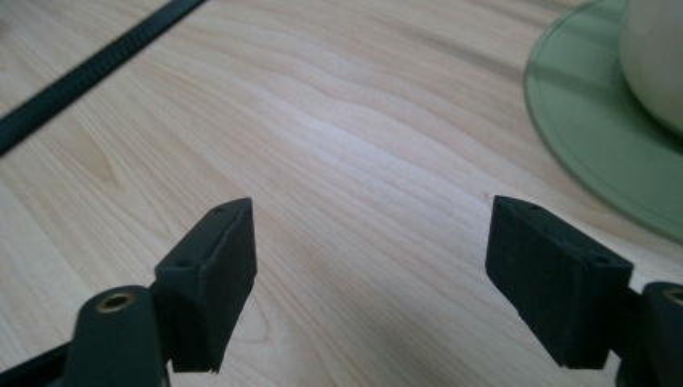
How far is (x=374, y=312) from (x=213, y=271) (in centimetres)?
8.4

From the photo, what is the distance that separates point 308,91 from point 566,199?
0.447 feet

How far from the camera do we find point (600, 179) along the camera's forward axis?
14.7 cm

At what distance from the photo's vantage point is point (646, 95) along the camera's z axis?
5.83 inches

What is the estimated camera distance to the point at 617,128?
157mm

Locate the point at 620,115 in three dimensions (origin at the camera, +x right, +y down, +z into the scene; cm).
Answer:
(12.9, -3.6, 16.0)

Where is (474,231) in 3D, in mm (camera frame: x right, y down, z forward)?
(56, 16, 147)

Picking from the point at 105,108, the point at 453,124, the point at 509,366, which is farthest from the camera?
the point at 105,108

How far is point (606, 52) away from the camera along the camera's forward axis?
0.178 m

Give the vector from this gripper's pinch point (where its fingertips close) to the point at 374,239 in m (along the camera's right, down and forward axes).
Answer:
(0.006, 0.013, 0.038)

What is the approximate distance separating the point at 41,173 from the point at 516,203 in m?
0.230

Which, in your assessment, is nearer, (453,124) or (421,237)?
(421,237)

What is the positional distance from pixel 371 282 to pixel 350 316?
0.016 m

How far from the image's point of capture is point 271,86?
0.199 meters

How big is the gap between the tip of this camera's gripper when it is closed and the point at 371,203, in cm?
4.6

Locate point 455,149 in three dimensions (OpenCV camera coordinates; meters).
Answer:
(0.054, -0.021, 0.166)

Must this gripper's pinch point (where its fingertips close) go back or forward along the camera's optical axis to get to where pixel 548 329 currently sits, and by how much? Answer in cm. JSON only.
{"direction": "back", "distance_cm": 3.9}

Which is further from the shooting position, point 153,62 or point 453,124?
point 153,62

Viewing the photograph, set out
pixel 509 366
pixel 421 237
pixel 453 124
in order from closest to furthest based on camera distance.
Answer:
1. pixel 509 366
2. pixel 421 237
3. pixel 453 124

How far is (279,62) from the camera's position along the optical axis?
0.680 feet

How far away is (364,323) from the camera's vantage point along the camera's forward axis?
0.135 m

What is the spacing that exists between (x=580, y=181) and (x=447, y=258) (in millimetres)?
68

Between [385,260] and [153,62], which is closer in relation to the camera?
[385,260]

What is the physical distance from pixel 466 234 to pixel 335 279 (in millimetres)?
58

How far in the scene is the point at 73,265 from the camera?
0.160 metres

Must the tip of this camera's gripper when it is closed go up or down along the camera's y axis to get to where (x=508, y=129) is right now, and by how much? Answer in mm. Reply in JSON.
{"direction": "up", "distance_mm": 37}

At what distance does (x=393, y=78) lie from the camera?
191 millimetres
